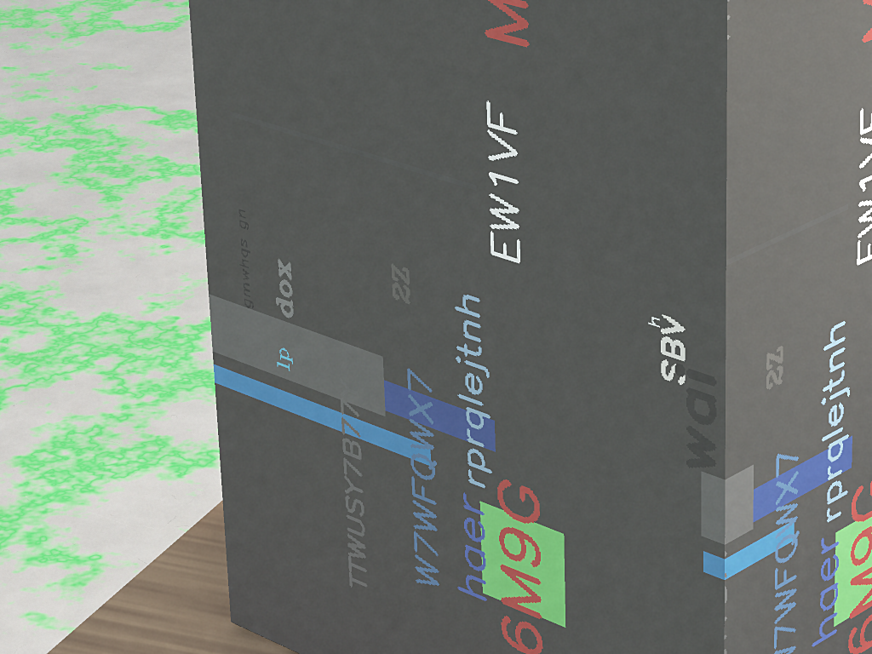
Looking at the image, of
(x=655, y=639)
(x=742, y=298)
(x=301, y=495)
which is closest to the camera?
(x=742, y=298)

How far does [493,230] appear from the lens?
686 millimetres

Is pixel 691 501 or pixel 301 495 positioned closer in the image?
pixel 691 501

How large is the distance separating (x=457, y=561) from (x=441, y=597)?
0.013 metres

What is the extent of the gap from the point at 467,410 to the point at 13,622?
1426 mm

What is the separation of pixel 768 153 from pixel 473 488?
125 mm

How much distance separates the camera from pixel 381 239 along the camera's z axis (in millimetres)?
714

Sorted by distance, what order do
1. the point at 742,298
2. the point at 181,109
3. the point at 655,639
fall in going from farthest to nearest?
the point at 181,109 → the point at 655,639 → the point at 742,298

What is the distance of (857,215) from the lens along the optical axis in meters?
0.671

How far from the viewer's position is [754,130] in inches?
24.99

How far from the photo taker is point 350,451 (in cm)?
74.7

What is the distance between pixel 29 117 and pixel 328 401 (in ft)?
7.802

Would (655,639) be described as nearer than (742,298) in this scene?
No

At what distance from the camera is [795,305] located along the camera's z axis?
662 millimetres

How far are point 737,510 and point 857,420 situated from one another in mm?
45

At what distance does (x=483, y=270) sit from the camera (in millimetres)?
693

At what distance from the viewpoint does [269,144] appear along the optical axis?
732 millimetres

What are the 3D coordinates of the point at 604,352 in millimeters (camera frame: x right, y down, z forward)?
(37, 6, 674)

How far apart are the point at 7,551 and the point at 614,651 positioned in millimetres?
1535

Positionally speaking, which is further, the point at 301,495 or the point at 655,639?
the point at 301,495

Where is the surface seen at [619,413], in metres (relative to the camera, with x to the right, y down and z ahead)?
(0.041, 0.019, 0.676)

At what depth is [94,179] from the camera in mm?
2909

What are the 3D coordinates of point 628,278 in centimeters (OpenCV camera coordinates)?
(4.2, -1.1, 66.1)
